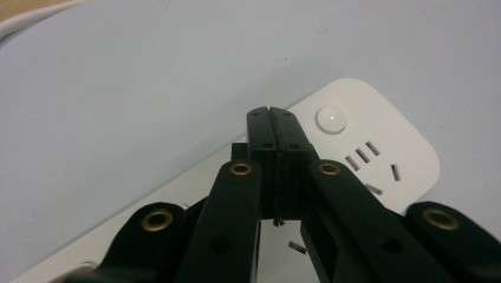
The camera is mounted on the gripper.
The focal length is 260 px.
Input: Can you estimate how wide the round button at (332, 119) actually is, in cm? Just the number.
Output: 1.6
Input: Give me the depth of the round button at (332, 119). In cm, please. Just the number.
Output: 12.9
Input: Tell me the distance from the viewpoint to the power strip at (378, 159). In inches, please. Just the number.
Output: 4.8
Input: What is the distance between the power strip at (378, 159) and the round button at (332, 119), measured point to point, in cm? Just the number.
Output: 2.9
